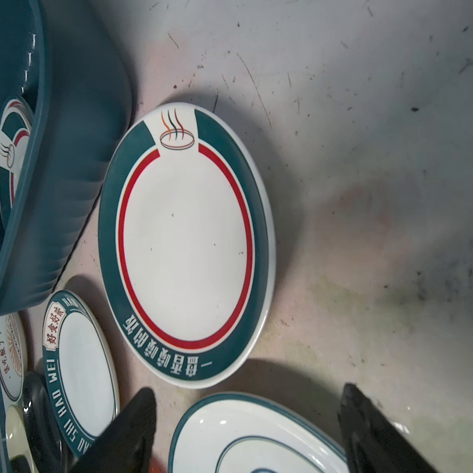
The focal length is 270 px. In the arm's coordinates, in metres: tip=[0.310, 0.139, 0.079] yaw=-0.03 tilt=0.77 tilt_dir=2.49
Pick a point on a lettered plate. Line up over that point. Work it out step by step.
Lettered plate: pixel (15, 129)
Going straight down, the gripper lands at: (314, 340)
Offset right in the image ≈ -0.381 m
Offset up in the image ≈ 0.180 m
Image right, in the arm's axes = (cos(yaw), sin(yaw)) = (cos(-0.03), sin(-0.03)) = (1.000, -0.030)
Image up, in the arm's axes = (-sin(yaw), cos(yaw)) = (0.030, 1.000)
Move = offset right × image right + offset up × image up = -0.381 × (1.000, -0.030) + 0.180 × (0.030, 1.000) = (-0.376, 0.191) m
New position = tip + move = (0.310, 0.139) + (-0.376, 0.191) = (-0.066, 0.330) m
Length of the move = √((-0.376)² + 0.191²) = 0.422 m
Lined up before moving (within 0.02 m)? 0.422 ≥ 0.02, so no
